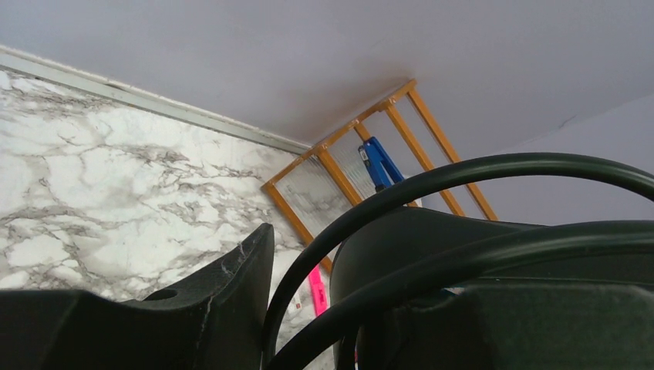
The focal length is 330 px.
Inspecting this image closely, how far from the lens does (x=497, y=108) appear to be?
672 mm

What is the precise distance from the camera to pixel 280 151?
2.398ft

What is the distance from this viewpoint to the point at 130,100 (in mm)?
566

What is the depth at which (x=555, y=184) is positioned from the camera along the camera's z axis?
0.760 metres

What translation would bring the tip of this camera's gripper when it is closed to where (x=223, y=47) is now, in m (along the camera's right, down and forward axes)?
(-0.152, -0.230, 0.345)

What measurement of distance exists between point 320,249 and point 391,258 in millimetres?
25

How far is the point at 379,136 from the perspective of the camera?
679mm

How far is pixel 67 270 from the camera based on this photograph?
44.5cm

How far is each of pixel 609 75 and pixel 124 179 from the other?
0.839 metres

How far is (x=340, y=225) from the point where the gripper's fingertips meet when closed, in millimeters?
51

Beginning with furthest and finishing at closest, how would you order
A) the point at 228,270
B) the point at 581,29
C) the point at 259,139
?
the point at 259,139 > the point at 581,29 > the point at 228,270

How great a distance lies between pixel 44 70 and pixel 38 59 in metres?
0.018

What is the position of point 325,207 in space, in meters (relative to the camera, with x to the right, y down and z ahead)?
(-0.011, 0.043, 0.757)

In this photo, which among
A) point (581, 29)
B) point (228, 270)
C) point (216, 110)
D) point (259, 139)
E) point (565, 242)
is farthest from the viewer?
point (259, 139)

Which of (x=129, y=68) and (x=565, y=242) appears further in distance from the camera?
(x=129, y=68)

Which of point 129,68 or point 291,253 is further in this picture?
point 291,253

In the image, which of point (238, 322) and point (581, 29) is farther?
point (581, 29)

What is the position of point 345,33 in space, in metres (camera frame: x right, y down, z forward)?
(0.021, -0.222, 0.476)

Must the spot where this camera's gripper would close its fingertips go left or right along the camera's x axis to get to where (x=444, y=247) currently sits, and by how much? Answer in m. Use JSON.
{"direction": "right", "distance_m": 0.036}

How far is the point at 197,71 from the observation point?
1.781 ft

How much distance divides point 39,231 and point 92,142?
0.483ft

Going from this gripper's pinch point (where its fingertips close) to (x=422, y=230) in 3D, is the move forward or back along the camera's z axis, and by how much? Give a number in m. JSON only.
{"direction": "back", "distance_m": 0.058}

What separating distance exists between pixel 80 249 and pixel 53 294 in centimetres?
53.7

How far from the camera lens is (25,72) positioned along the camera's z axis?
0.485 metres

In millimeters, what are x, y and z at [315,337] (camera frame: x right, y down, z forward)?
(-3, 34, 77)

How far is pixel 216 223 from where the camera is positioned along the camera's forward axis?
59.1 cm

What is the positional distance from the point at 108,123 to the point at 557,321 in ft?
2.092
